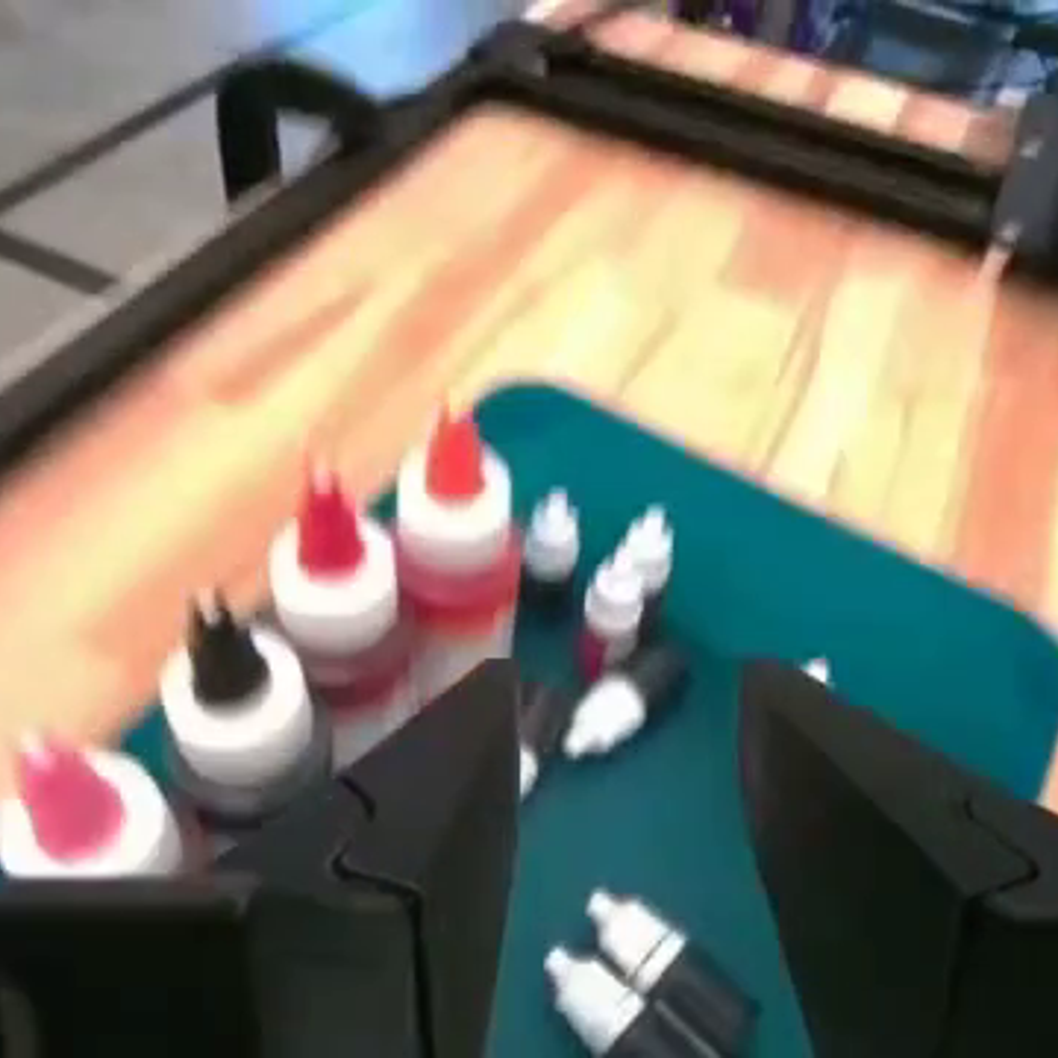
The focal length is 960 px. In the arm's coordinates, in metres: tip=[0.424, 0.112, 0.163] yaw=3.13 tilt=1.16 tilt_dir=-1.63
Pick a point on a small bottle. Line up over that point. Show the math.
Small bottle: pixel (665, 965)
Going straight down, the gripper lands: below the image
Gap right in the image ~ 0.035 m
Gap up in the image ~ 0.031 m
Image right, in the arm's axes = (cos(yaw), sin(yaw)) = (cos(3.13), sin(3.13)) = (-1.000, 0.012)
Image up, in the arm's axes = (-sin(yaw), cos(yaw)) = (-0.012, -1.000)
Move = gap right * image right + gap up * image up = 0.035 * (-1.000, 0.012) + 0.031 * (-0.012, -1.000) = (-0.035, -0.031) m
Target = tip + move = (0.424, 0.112) + (-0.035, -0.031) = (0.389, 0.081) m
Distance to move = sqrt((-0.035)**2 + (-0.031)**2) = 0.047 m
Lined up before the move (within 0.02 m)? 0.047 >= 0.02, so no
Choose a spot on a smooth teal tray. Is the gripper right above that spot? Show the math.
Smooth teal tray: pixel (789, 589)
Going straight down, the gripper lands: below the image
Gap right in the image ~ 0.076 m
Gap up in the image ~ 0.137 m
Image right, in the arm's axes = (cos(yaw), sin(yaw)) = (cos(3.13), sin(3.13)) = (-1.000, 0.012)
Image up, in the arm's axes = (-sin(yaw), cos(yaw)) = (-0.012, -1.000)
Move = gap right * image right + gap up * image up = 0.076 * (-1.000, 0.012) + 0.137 * (-0.012, -1.000) = (-0.078, -0.136) m
Target = tip + move = (0.424, 0.112) + (-0.078, -0.136) = (0.346, -0.024) m
Distance to move = sqrt((-0.078)**2 + (-0.136)**2) = 0.157 m
Lined up (within 0.02 m)? 0.157 >= 0.02, so no
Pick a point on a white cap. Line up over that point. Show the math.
White cap: pixel (553, 542)
Going straight down, the gripper lands: below the image
Gap right in the image ~ 0.003 m
Gap up in the image ~ 0.146 m
Image right, in the arm's axes = (cos(yaw), sin(yaw)) = (cos(3.13), sin(3.13)) = (-1.000, 0.012)
Image up, in the arm's axes = (-sin(yaw), cos(yaw)) = (-0.012, -1.000)
Move = gap right * image right + gap up * image up = 0.003 * (-1.000, 0.012) + 0.146 * (-0.012, -1.000) = (-0.005, -0.146) m
Target = tip + move = (0.424, 0.112) + (-0.005, -0.146) = (0.419, -0.034) m
Distance to move = sqrt((-0.005)**2 + (-0.146)**2) = 0.146 m
Lined up before the move (within 0.02 m)? 0.146 >= 0.02, so no
